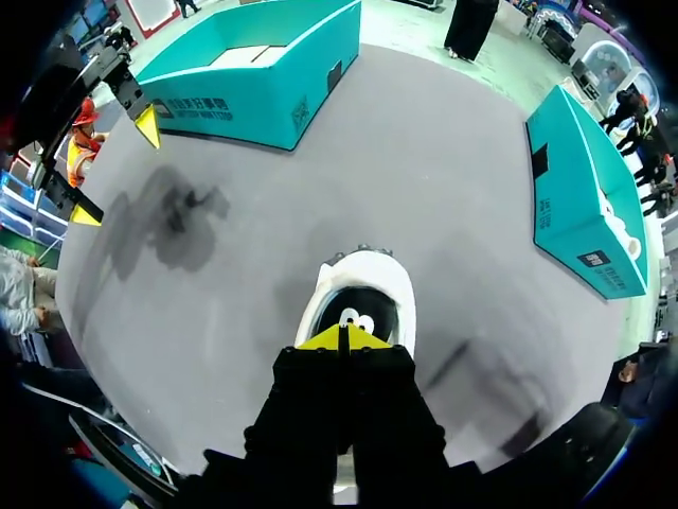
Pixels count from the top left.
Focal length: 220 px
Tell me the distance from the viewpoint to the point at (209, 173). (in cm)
approx. 28.1 centimeters

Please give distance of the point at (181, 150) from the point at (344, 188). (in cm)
approx. 30.5 centimeters

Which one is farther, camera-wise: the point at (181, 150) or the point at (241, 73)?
the point at (181, 150)

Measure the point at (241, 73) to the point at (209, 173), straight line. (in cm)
approx. 16.9 centimeters

